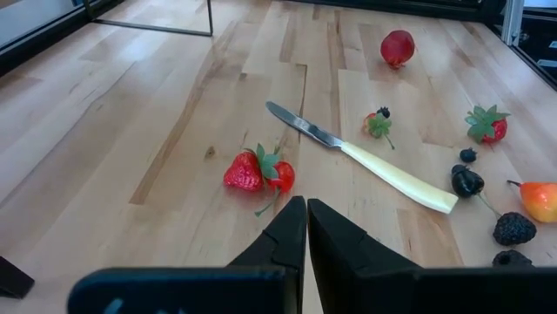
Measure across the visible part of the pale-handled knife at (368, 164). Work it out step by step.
Actual size: about 18.4 cm
Endpoints: (279, 118), (452, 207)
Size in the image = sqrt((452 - 279)^2 + (207 - 118)^2) = 195 px
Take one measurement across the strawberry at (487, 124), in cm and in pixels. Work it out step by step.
Actual size: about 3.5 cm
Endpoints: (487, 111), (488, 143)
Size in the image = sqrt((488 - 487)^2 + (143 - 111)^2) = 32 px
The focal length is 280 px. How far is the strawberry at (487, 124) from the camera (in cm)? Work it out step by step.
Depth = focal length * actual size / size in the image = 280 * 3.5 / 32 = 30.6 cm
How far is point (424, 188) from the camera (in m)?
0.241
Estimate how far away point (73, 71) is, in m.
0.351
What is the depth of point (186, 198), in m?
0.230
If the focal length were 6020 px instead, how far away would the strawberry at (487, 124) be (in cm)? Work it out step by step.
Depth = focal length * actual size / size in the image = 6020 * 3.5 / 32 = 658.4 cm
